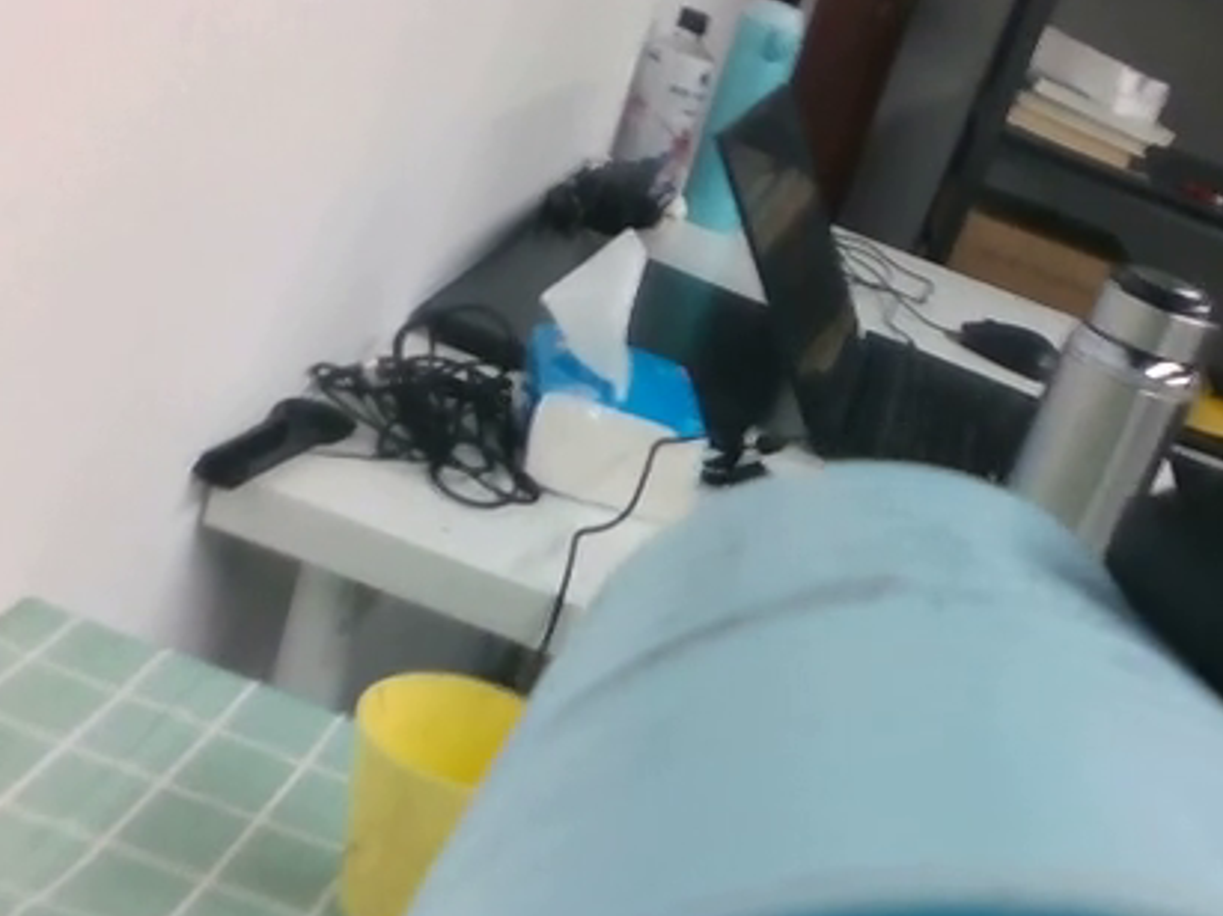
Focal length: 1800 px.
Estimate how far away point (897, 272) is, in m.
2.23
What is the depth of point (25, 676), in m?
0.73
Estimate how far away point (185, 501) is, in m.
0.94
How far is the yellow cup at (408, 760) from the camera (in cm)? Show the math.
Real size ≈ 8.6 cm
Edges: (342, 876), (458, 675)
Size in pixels = sqrt((458 - 342)^2 + (876 - 675)^2) = 232 px
Depth = focal length * real size / size in pixels = 1800 * 8.6 / 232 = 66.7 cm
